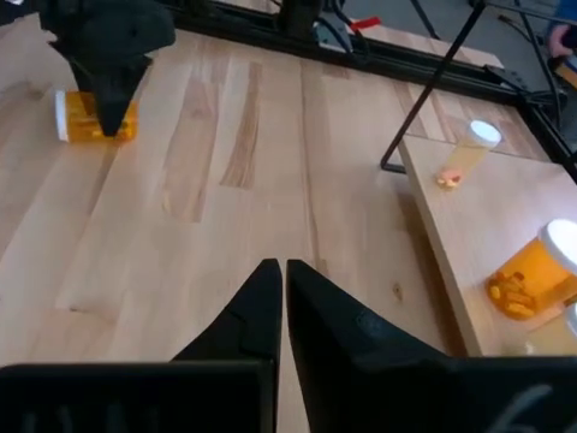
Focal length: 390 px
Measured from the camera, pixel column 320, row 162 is 420 millimetres away.
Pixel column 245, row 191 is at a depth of 362 millimetres.
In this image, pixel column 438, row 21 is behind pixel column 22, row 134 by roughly 3184 millimetres.
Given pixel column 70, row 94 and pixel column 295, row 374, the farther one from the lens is pixel column 70, row 94.
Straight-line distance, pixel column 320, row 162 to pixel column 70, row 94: 249 millimetres.
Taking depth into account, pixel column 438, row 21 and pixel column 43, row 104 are 3858 millimetres apart.
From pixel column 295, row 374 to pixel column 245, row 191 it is 167 millimetres.
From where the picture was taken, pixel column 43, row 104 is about 361 millimetres away.
